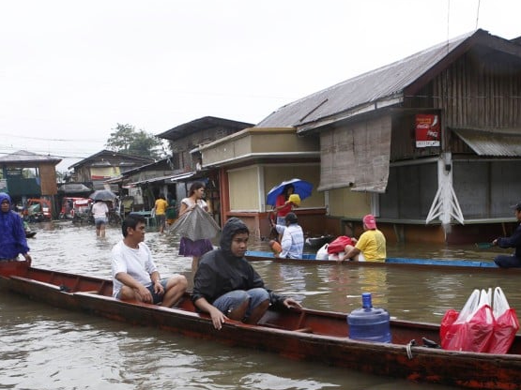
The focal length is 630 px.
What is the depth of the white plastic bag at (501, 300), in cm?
531.6
